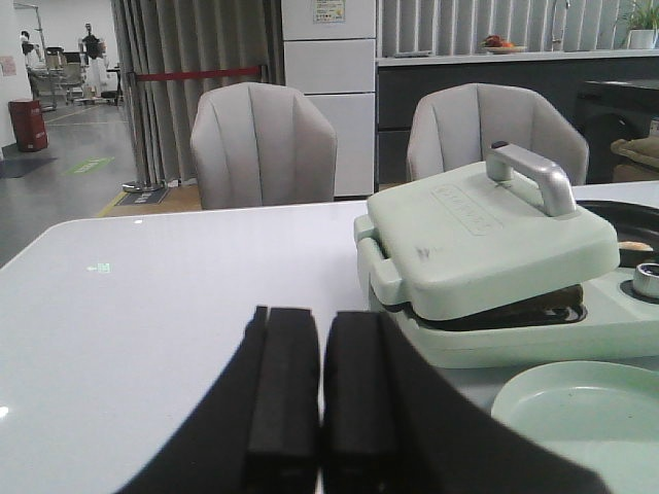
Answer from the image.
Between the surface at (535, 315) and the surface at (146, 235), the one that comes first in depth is the surface at (535, 315).
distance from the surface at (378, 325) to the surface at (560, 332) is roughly 336 mm
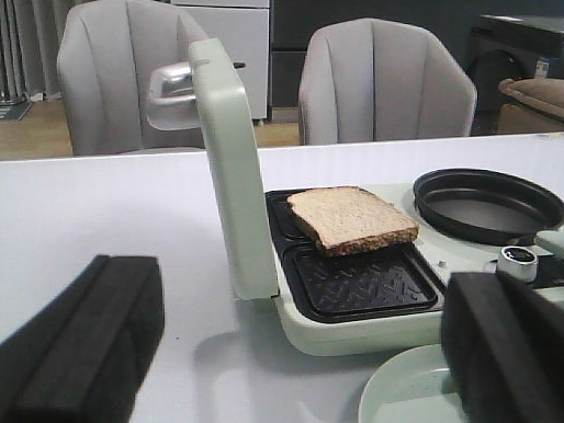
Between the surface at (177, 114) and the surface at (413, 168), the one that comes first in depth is the surface at (177, 114).
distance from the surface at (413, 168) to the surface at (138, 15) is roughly 1133 mm
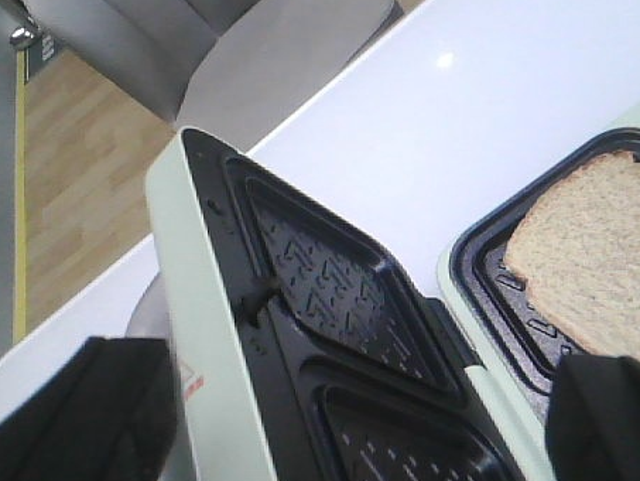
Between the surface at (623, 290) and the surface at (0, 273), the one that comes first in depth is the surface at (623, 290).
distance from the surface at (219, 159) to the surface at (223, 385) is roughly 129 mm
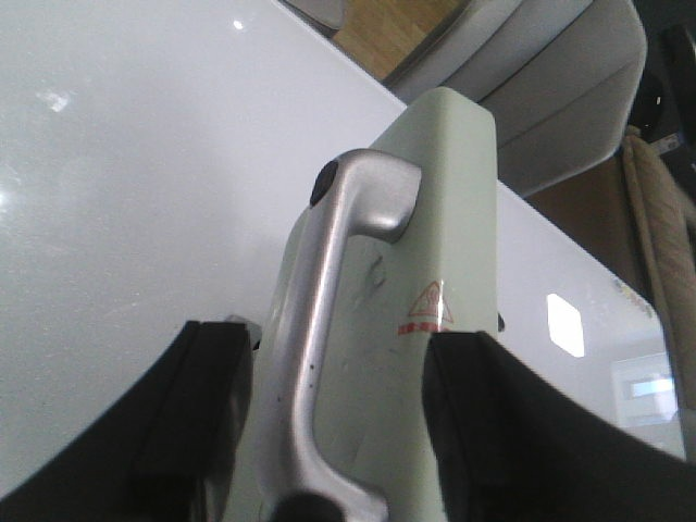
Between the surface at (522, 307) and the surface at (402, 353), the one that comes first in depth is the surface at (402, 353).
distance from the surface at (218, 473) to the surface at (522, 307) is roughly 660 mm
